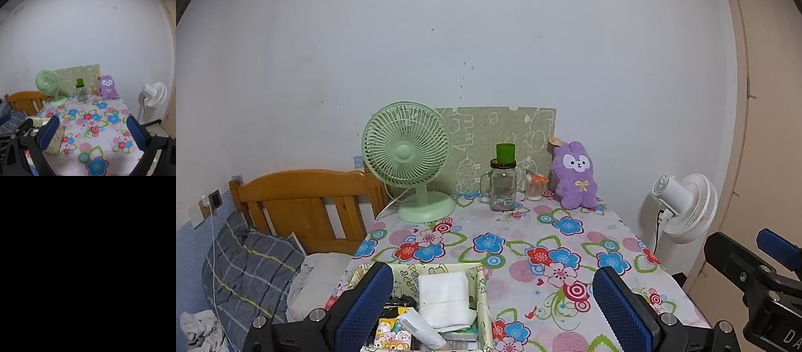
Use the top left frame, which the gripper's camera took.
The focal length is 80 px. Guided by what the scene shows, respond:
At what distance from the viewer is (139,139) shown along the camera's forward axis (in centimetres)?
6.3

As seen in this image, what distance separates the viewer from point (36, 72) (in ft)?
2.541

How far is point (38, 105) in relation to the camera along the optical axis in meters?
0.882

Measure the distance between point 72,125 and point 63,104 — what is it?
299mm

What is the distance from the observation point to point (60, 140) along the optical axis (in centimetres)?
32.1

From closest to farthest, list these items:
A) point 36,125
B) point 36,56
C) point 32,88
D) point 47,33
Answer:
point 36,125, point 47,33, point 36,56, point 32,88

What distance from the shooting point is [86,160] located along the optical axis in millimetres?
231

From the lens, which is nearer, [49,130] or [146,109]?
[49,130]

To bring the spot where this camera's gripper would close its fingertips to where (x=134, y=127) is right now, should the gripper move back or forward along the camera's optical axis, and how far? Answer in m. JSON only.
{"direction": "back", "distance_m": 0.046}

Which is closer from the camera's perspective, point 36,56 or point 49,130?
point 49,130

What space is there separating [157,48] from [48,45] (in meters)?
1.163

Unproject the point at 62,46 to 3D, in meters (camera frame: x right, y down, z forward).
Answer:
(-0.243, -0.395, 0.690)

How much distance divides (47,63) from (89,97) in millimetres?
539

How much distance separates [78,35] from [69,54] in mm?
197

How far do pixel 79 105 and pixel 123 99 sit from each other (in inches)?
19.49

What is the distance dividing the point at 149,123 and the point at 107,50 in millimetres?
1286

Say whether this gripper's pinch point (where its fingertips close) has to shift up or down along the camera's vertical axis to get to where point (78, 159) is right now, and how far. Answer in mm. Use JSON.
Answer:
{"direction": "down", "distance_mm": 237}

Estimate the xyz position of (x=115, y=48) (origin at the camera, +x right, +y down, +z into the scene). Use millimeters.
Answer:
(246, -368, 682)

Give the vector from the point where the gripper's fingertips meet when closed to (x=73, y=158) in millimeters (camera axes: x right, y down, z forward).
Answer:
(-72, 238, 119)

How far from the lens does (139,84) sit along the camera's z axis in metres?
0.784

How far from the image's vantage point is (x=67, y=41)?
67.5 centimetres

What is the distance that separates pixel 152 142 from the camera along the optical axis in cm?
4.6

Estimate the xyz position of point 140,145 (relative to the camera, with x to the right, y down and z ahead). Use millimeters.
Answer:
(55, 60, 59)

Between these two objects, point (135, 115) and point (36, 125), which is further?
point (135, 115)

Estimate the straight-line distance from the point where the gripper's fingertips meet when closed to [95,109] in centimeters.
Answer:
46.1

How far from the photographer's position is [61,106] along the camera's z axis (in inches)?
26.48

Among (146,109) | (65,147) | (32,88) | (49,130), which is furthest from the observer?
(146,109)
